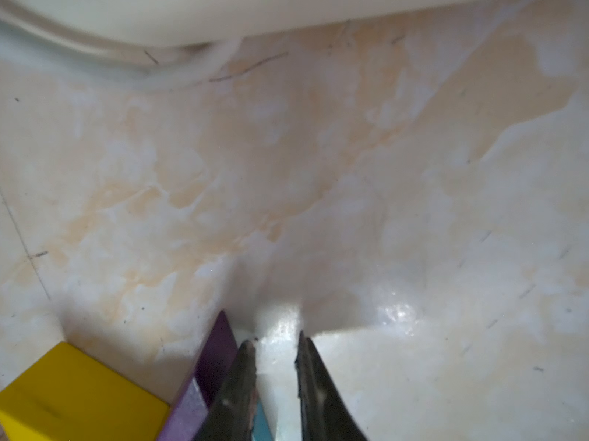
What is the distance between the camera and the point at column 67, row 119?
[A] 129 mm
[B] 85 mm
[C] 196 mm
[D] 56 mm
[B]
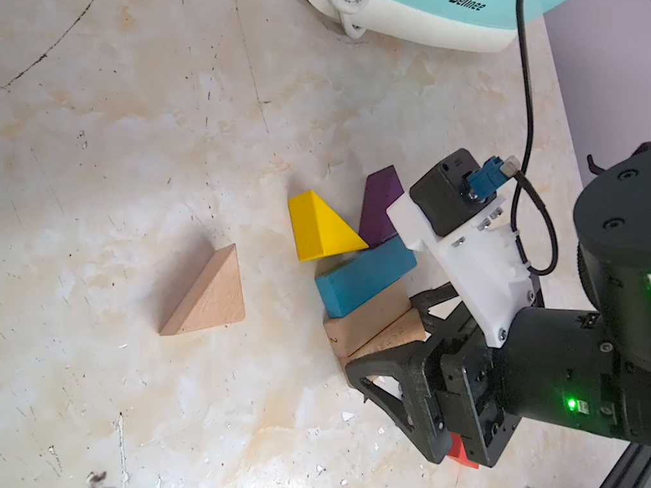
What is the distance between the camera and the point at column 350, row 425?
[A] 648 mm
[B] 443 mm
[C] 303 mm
[C]
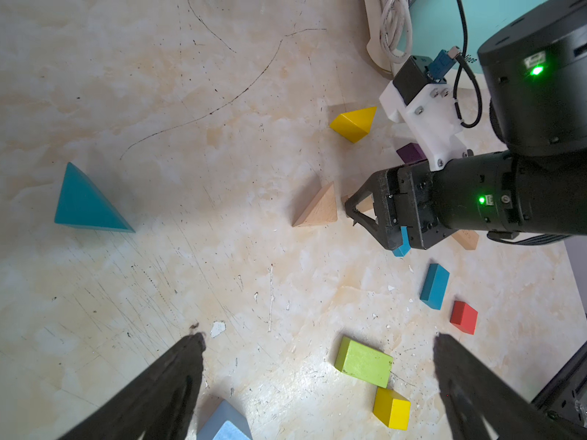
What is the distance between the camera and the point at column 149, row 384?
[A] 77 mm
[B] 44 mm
[A]
